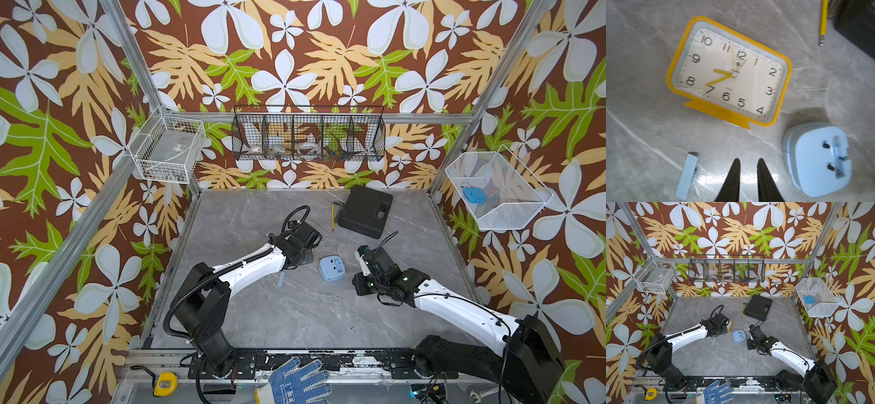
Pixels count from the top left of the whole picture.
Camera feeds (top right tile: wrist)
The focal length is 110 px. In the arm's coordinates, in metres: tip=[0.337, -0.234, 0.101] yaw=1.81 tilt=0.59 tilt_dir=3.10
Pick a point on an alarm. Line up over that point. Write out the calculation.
Alarm: pixel (816, 159)
Where the gripper would land: (738, 140)
Error right in the picture ≈ 0.109 m
Error up in the picture ≈ -0.021 m
Picture right, in the arm's axes = (cos(yaw), sin(yaw)) = (cos(1.81), sin(1.81)) = (-0.237, 0.972)
Picture up, in the arm's axes = (-sin(yaw), cos(yaw)) = (-0.972, -0.237)
Move = error right × picture right + error up × picture up = 0.109 × (-0.237, 0.972) + (-0.021) × (-0.972, -0.237) = (-0.005, 0.111) m
Goal = tip + move = (0.337, -0.234) + (-0.005, 0.111) = (0.332, -0.123) m
Length of the move = √((-0.005)² + 0.111²) = 0.111 m
Lined up to begin with (within 0.02 m)? 0.111 ≥ 0.02, so no
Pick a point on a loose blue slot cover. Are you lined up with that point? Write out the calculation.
Loose blue slot cover: pixel (687, 175)
Where the gripper would land: (738, 140)
Error right in the picture ≈ -0.076 m
Error up in the picture ≈ -0.044 m
Picture right, in the arm's axes = (cos(yaw), sin(yaw)) = (cos(1.81), sin(1.81)) = (-0.237, 0.972)
Picture up, in the arm's axes = (-sin(yaw), cos(yaw)) = (-0.972, -0.237)
Move = error right × picture right + error up × picture up = -0.076 × (-0.237, 0.972) + (-0.044) × (-0.972, -0.237) = (0.061, -0.063) m
Goal = tip + move = (0.337, -0.234) + (0.061, -0.063) = (0.398, -0.297) m
Length of the move = √(0.061² + (-0.063)²) = 0.088 m
Lined up (within 0.02 m)? 0.088 ≥ 0.02, so no
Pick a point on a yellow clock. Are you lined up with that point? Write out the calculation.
Yellow clock: pixel (728, 71)
Where the gripper would land: (738, 140)
Error right in the picture ≈ -0.016 m
Error up in the picture ≈ 0.094 m
Picture right, in the arm's axes = (cos(yaw), sin(yaw)) = (cos(1.81), sin(1.81)) = (-0.237, 0.972)
Picture up, in the arm's axes = (-sin(yaw), cos(yaw)) = (-0.972, -0.237)
Move = error right × picture right + error up × picture up = -0.016 × (-0.237, 0.972) + 0.094 × (-0.972, -0.237) = (-0.088, -0.038) m
Goal = tip + move = (0.337, -0.234) + (-0.088, -0.038) = (0.249, -0.272) m
Length of the move = √((-0.088)² + (-0.038)²) = 0.096 m
Lined up (within 0.02 m)? 0.096 ≥ 0.02, so no
